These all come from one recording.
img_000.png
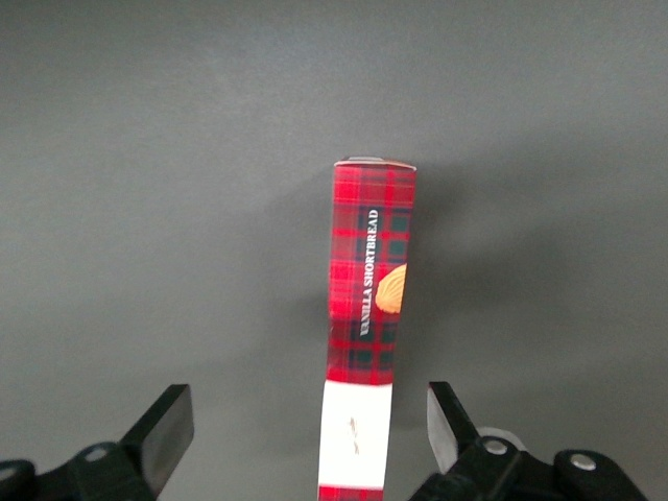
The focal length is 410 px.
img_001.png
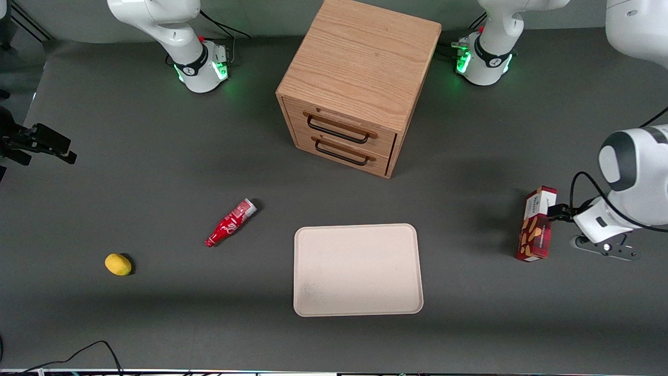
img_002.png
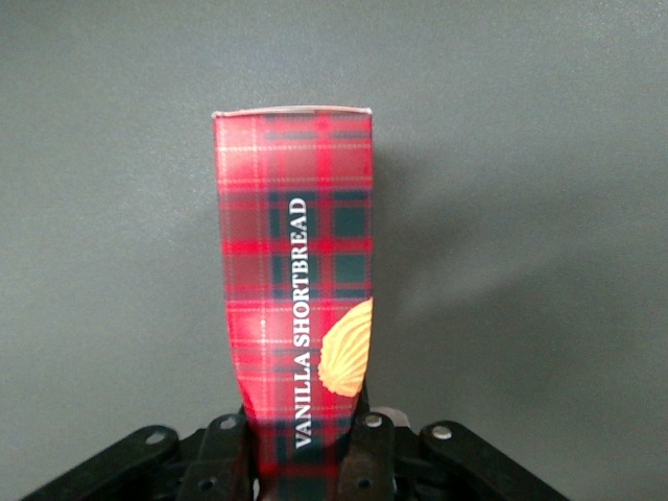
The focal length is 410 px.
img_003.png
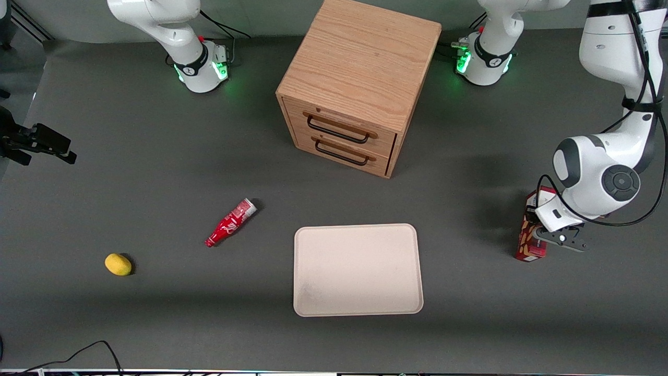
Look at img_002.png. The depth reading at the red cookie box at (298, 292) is eleven centimetres.
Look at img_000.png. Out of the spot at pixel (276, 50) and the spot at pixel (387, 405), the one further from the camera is the spot at pixel (276, 50).
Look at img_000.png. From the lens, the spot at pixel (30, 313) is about thirty-four centimetres away.
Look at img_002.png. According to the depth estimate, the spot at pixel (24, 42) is twenty centimetres from the camera.
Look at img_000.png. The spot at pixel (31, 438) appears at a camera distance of thirty-eight centimetres.
